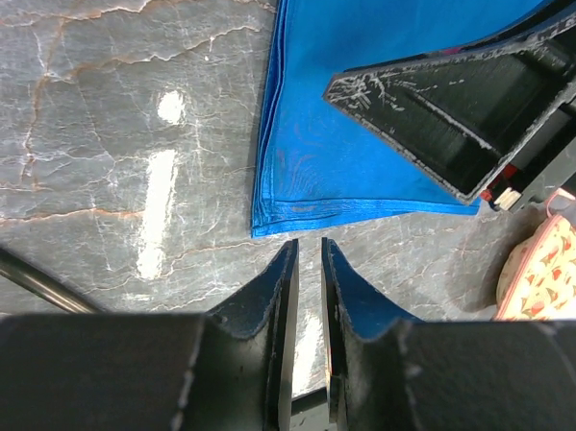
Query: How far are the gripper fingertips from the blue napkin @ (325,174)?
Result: 11.2 centimeters
